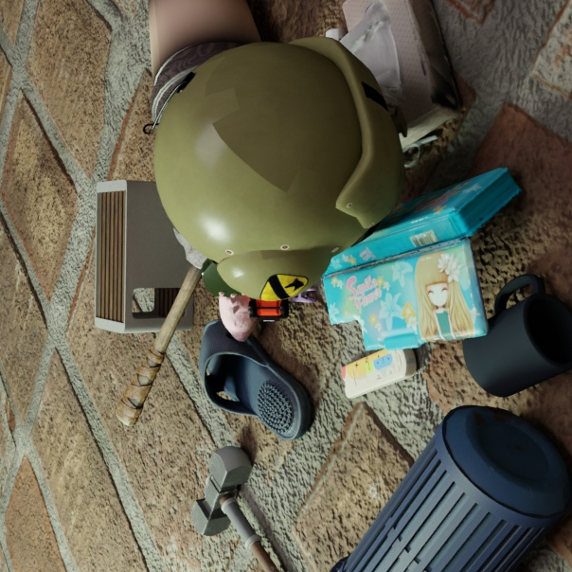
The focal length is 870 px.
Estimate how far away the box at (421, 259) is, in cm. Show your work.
Endpoints: (331, 323), (509, 172)
Actual size ≈ 23.2 cm
Apparent size = √((509 - 331)² + (323 - 172)²) = 233 px
Depth = focal length × actual size / apparent size = 870 × 23.2 / 233 = 86.6 cm
